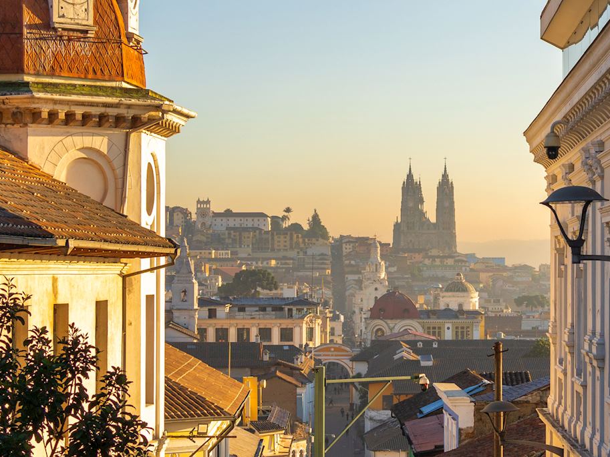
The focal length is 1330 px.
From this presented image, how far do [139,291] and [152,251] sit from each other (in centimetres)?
226

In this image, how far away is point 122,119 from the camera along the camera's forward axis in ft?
59.8

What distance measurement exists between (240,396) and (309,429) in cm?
2188

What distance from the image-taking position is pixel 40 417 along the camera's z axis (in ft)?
27.2

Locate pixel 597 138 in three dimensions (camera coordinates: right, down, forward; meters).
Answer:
(3.61, -1.12, 16.18)

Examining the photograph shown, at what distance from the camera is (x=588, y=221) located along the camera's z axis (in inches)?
694

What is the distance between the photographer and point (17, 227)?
1189 centimetres

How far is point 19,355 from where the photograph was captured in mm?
8774

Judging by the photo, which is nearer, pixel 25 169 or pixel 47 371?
pixel 47 371

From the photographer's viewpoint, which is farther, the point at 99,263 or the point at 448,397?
the point at 448,397

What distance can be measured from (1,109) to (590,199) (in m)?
9.26

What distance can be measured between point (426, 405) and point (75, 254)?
34.3 m

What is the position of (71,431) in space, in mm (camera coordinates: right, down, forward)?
(-1477, 1293, 8617)

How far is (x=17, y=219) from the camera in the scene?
1235 cm

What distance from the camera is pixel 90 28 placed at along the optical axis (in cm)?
1885

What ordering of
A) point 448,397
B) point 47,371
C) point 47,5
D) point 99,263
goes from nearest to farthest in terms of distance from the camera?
1. point 47,371
2. point 99,263
3. point 47,5
4. point 448,397

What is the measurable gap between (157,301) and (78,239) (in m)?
6.69

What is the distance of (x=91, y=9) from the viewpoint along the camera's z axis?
18977 mm

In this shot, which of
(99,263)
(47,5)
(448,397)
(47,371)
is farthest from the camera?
(448,397)

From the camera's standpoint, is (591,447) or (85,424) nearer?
(85,424)

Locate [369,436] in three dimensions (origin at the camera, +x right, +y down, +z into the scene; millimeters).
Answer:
(3077, 10001, 63695)

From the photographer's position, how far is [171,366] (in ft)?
83.6

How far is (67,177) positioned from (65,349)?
9.29 metres
